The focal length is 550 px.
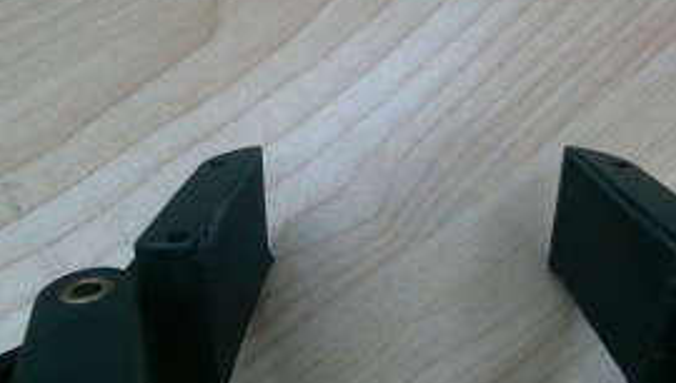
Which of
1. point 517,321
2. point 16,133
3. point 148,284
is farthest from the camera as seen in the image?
point 16,133

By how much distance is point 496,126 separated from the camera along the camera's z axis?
0.13 m

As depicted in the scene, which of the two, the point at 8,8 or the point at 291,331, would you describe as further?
the point at 8,8

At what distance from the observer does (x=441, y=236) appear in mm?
118

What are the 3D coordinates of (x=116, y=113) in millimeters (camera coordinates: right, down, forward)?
(-53, -19, 133)

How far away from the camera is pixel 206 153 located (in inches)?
5.02

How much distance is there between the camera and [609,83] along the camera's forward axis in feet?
0.43

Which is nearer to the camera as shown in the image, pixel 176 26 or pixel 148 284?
pixel 148 284

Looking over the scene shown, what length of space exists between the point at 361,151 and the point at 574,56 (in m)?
0.06

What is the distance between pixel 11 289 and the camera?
11.6cm

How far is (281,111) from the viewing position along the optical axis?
0.434ft

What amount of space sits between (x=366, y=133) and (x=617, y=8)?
7.8 centimetres

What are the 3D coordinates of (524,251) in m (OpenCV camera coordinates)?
(0.041, 0.013, 0.116)

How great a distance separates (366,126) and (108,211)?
2.40 inches

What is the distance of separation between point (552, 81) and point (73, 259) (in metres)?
0.12

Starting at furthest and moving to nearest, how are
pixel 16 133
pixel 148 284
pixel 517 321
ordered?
pixel 16 133 → pixel 517 321 → pixel 148 284

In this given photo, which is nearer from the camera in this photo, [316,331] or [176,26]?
[316,331]

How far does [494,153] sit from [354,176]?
0.03 metres

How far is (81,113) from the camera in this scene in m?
0.13

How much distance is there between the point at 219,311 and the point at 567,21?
0.387ft

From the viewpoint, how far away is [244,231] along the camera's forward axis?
86 millimetres

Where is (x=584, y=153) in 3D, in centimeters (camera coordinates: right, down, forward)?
(4.1, -0.6, 8.8)

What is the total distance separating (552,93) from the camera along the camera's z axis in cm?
13.1
